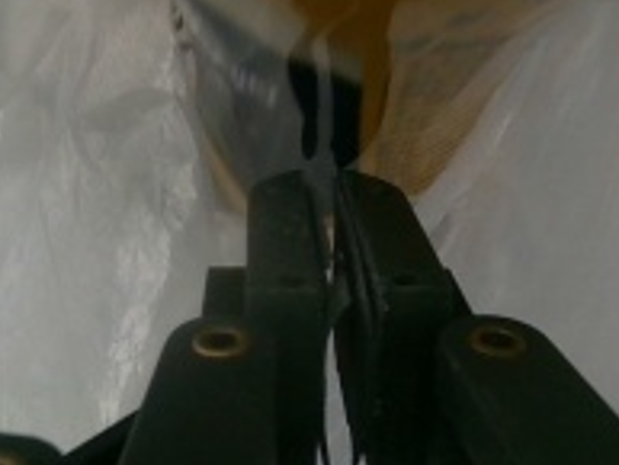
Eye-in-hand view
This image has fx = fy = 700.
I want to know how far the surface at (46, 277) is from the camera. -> The camera is 15.6 centimeters from the surface at (46, 277).
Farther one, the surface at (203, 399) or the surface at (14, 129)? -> The surface at (14, 129), it's more distant.
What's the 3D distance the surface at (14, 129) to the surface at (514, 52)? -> I get 12.1 centimeters.
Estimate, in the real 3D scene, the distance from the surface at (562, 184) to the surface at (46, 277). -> It's about 12.0 centimeters.
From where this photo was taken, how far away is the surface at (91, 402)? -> 14.5 centimeters or so.
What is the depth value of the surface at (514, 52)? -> Looks like 16.8 centimeters.
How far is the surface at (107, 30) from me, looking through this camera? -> The depth is 16.2 centimeters.
